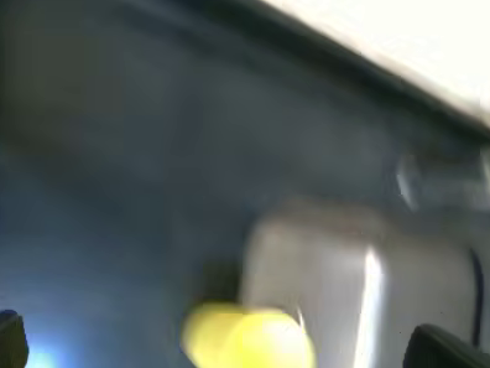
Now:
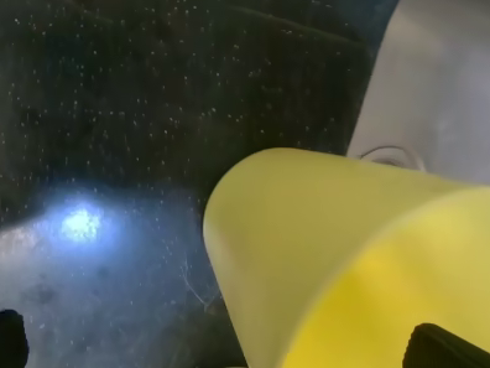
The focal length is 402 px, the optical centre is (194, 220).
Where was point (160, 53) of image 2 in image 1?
[166, 283]
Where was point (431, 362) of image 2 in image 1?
on the gripper
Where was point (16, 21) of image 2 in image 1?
[118, 277]
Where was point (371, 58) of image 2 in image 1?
[246, 275]
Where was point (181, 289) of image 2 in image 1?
out of view
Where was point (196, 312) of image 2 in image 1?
out of view
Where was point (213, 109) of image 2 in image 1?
[186, 302]
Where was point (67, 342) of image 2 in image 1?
out of view
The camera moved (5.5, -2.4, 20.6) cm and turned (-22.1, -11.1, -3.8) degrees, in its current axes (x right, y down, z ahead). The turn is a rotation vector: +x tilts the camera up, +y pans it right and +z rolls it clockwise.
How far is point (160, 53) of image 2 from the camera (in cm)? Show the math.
Match in image 1: (166, 283)
Lens distortion: small
With the camera's turn undone = (166, 283) rotated by (22.1, 11.1, 3.8) degrees = (246, 126)
Parallax in x = 246 - 160 = 86 px
Pixels from centre = 246 - 194 = 52 px
Depth = (focal length * move right - pixels from centre * move ahead) / parallax = (402 * 5.5 - 52 * 20.6) / 86 = (2211 - 1071.2) / 86 = 1139.8 / 86 = 13.3 cm
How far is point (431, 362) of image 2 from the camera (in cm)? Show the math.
Match in image 1: it moves with the camera, so can't triangulate
Depth by eye ≈ 8.7 cm
